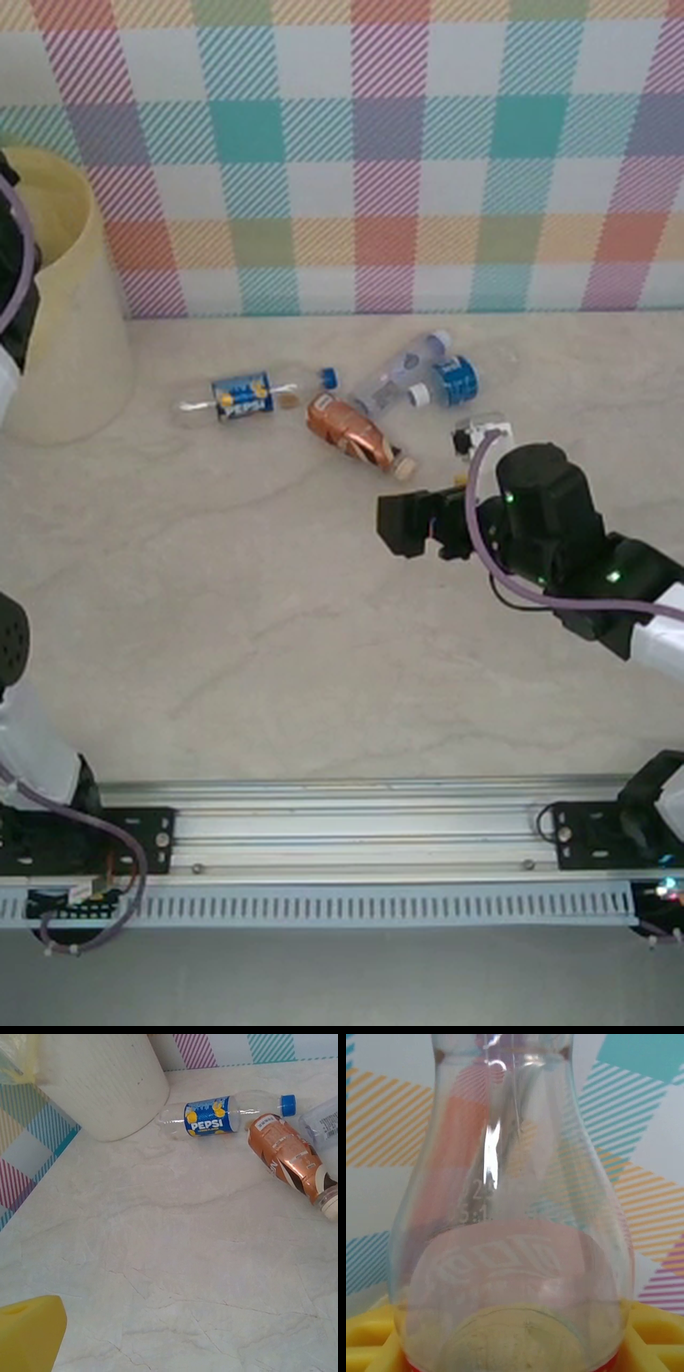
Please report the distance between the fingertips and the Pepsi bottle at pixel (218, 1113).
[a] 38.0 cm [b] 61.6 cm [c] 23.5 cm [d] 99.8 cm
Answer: a
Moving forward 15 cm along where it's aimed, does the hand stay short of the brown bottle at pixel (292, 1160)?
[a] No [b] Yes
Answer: b
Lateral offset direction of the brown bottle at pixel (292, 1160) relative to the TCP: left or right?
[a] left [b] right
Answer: b
